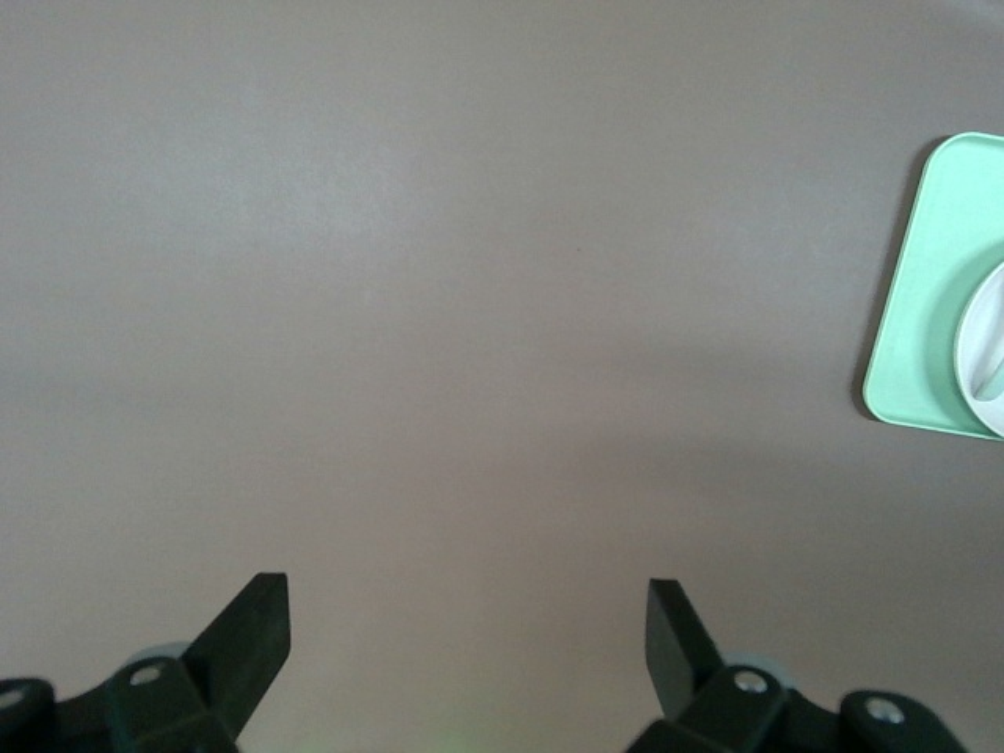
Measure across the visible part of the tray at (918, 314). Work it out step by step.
True size ≈ 26.0 cm
Edge pixels: (932, 429), (937, 148)
Apparent size = √((937 − 932)² + (429 − 148)²) = 281 px
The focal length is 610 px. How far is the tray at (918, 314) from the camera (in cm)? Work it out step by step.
Distance = focal length × true size / apparent size = 610 × 26.0 / 281 = 56.4 cm
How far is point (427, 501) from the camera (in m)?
0.60
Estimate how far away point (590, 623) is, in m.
0.62
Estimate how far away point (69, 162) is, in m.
0.54
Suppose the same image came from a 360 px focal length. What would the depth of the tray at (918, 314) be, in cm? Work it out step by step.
Distance = focal length × true size / apparent size = 360 × 26.0 / 281 = 33.3 cm
